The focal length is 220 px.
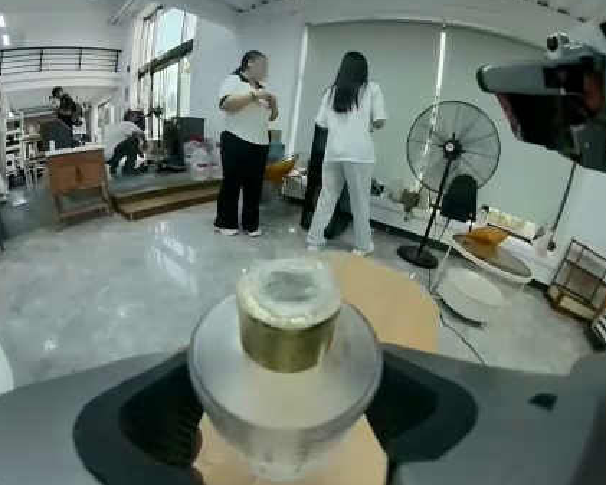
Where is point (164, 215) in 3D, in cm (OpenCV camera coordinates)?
(-157.6, -30.8, 218.3)

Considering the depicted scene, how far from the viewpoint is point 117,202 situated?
198.7cm

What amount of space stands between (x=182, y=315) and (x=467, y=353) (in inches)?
65.55

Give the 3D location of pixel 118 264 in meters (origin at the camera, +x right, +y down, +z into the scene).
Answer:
(-1.344, 0.172, 1.272)

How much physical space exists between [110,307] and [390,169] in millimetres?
3064

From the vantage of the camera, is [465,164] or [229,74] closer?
[465,164]

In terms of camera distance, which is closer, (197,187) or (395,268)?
(395,268)

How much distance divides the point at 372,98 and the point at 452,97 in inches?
55.20

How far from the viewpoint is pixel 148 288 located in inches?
45.11

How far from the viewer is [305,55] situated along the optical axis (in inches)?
99.71

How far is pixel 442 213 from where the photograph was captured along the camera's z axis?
2253 mm

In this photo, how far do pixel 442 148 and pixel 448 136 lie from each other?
129mm

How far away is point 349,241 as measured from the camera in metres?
2.326

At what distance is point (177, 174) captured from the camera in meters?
2.949

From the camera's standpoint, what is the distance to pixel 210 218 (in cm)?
230.6

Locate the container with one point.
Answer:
[285, 372]

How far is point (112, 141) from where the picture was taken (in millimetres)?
2256

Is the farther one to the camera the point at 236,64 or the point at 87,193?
the point at 236,64
